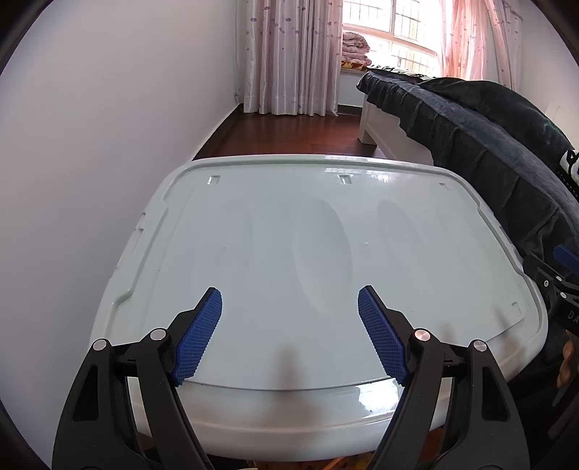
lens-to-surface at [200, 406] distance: 14 cm
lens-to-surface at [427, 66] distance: 183 cm
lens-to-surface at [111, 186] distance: 46 cm
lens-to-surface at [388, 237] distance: 28 cm
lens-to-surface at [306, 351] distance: 18 cm
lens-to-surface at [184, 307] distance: 20 cm
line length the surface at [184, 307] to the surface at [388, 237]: 26 cm
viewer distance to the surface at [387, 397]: 15 cm
